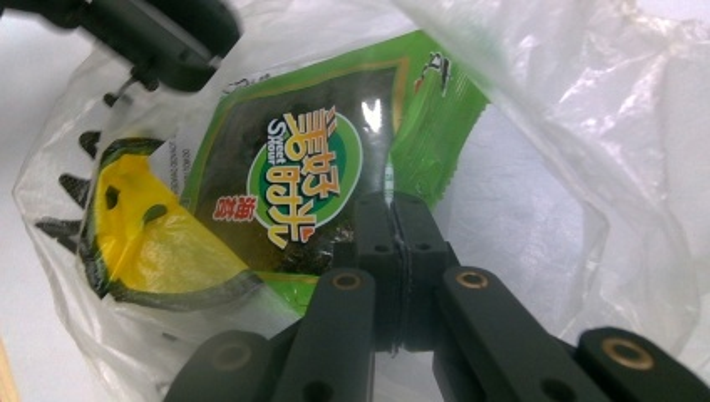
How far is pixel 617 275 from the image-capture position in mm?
117

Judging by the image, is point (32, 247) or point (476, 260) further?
point (32, 247)

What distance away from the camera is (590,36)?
179mm

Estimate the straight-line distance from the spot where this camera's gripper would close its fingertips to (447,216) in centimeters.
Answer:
5.0

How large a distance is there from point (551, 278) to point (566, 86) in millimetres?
98

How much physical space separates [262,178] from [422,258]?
7.1 centimetres

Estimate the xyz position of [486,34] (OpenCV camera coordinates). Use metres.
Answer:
(0.069, -0.087, 0.189)

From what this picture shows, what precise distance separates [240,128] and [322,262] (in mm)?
75

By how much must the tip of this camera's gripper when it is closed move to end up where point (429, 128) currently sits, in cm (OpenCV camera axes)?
(1.5, -2.9, 0.3)

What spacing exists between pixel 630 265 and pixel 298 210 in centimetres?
10.9

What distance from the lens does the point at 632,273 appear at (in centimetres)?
11.7

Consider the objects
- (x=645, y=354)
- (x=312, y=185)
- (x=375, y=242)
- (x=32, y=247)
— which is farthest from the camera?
(x=32, y=247)

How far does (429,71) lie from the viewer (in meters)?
0.120

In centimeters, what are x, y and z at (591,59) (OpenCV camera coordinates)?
(11.4, -6.8, 17.4)

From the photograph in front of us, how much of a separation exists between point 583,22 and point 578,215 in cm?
11.1

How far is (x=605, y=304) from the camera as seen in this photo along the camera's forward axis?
0.373 feet

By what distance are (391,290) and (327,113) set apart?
3.04 inches

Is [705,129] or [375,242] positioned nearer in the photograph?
[375,242]

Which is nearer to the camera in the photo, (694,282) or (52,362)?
(694,282)

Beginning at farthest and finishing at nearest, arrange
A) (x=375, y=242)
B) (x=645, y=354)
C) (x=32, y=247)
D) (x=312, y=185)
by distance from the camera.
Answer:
(x=32, y=247) → (x=312, y=185) → (x=375, y=242) → (x=645, y=354)

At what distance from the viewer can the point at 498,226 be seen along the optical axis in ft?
0.474

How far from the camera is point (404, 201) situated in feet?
0.315

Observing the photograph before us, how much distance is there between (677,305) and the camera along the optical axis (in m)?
0.121

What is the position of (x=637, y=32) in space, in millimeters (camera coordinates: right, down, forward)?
(136, -81, 174)

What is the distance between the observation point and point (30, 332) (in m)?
0.173

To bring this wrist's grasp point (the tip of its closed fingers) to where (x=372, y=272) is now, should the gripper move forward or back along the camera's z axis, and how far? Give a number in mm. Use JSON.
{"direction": "back", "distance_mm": 37}

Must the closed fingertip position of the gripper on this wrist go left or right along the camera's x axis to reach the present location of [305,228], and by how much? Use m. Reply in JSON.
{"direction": "left", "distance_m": 0.023}
